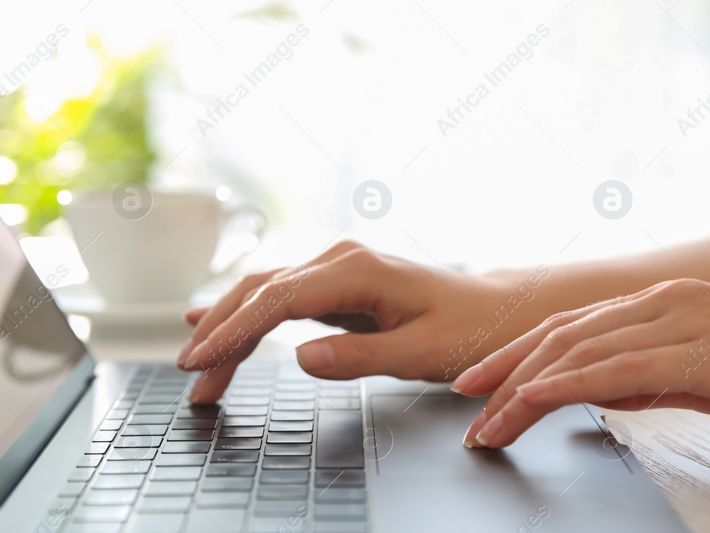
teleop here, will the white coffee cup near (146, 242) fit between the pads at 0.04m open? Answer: No
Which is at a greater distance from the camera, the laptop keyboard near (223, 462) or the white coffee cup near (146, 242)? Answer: That's the white coffee cup.
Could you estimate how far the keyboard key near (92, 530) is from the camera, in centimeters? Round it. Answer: 31cm.
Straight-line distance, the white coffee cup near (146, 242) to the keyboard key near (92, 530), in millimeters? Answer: Somewhere around 283mm.
